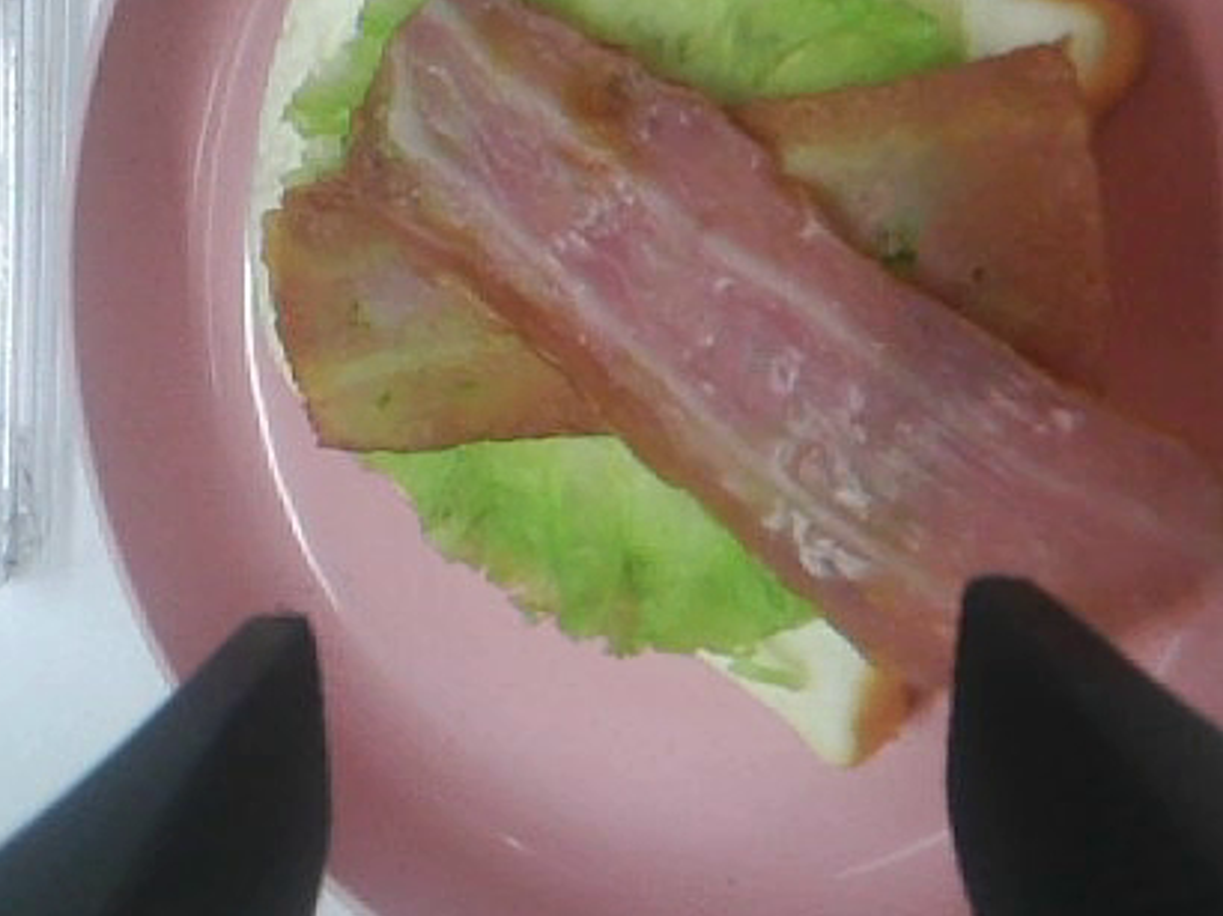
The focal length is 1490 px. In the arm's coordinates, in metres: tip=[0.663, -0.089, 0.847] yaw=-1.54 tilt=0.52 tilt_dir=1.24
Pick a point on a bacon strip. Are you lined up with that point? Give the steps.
Bacon strip: at (869, 440)
Where the gripper would land: (884, 472)
Error right in the image ~ -0.003 m
Error up in the image ~ 0.003 m
Image right, in the arm's axes = (cos(yaw), sin(yaw)) = (cos(-1.54), sin(-1.54)) = (0.031, -1.000)
Image up, in the arm's axes = (-sin(yaw), cos(yaw)) = (1.000, 0.031)
Move = error right * image right + error up * image up = -0.003 * (0.031, -1.000) + 0.003 * (1.000, 0.031) = (0.003, 0.003) m
New position = tip + move = (0.663, -0.089) + (0.003, 0.003) = (0.666, -0.086) m
Distance to move = sqrt(0.003**2 + 0.003**2) = 0.004 m
Lined up (within 0.02 m)? 0.004 < 0.02, so yes
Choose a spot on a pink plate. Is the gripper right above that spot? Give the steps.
Pink plate: at (580, 827)
Where the gripper would land: (884, 472)
Error right in the image ~ -0.059 m
Error up in the image ~ -0.079 m
Image right, in the arm's axes = (cos(yaw), sin(yaw)) = (cos(-1.54), sin(-1.54)) = (0.031, -1.000)
Image up, in the arm's axes = (-sin(yaw), cos(yaw)) = (1.000, 0.031)
Move = error right * image right + error up * image up = -0.059 * (0.031, -1.000) + (-0.079) * (1.000, 0.031) = (-0.081, 0.057) m
New position = tip + move = (0.663, -0.089) + (-0.081, 0.057) = (0.582, -0.032) m
Distance to move = sqrt((-0.081)**2 + 0.057**2) = 0.099 m
Lined up (within 0.02 m)? 0.099 >= 0.02, so no
